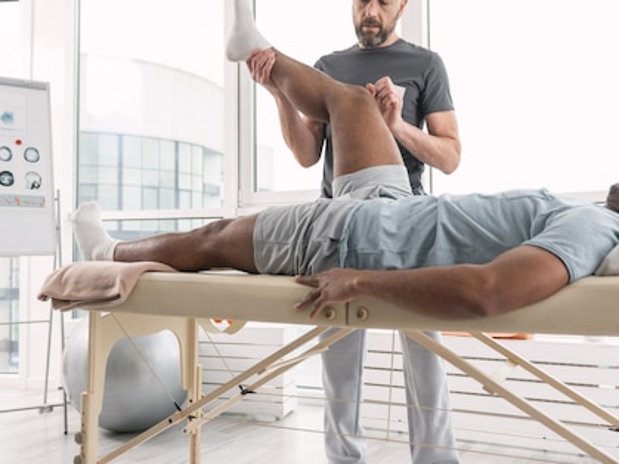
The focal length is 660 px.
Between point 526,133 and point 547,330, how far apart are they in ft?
5.93

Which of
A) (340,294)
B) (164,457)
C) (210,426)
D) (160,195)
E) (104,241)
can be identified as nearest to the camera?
(340,294)

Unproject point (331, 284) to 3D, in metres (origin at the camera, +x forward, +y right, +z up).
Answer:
(1.04, 0.04, -0.08)

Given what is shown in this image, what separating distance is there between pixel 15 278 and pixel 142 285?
2499mm

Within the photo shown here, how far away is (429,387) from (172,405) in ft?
3.71

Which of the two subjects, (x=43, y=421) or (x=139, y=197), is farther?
(x=139, y=197)

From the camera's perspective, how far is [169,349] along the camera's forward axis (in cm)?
242

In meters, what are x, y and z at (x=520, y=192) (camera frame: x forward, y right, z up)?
(1.19, 0.38, 0.07)

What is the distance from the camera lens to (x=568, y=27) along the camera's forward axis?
8.24 ft

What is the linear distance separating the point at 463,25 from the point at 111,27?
72.2 inches

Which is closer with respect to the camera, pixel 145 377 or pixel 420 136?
pixel 420 136

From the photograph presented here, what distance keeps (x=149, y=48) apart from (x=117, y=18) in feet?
0.85

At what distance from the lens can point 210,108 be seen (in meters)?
3.25

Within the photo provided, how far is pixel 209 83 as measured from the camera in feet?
10.7

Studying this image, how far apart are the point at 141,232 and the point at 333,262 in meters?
2.34

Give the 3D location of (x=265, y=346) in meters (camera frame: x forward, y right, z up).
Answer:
(2.61, -0.17, -0.45)

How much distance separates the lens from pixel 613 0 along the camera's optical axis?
8.02 ft

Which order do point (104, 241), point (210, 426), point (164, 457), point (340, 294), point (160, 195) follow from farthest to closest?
point (160, 195)
point (210, 426)
point (164, 457)
point (104, 241)
point (340, 294)

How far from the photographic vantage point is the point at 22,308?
329cm

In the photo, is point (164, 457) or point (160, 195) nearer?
point (164, 457)

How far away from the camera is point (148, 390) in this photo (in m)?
2.26

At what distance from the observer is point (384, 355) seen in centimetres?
239

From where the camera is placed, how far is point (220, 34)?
322 centimetres
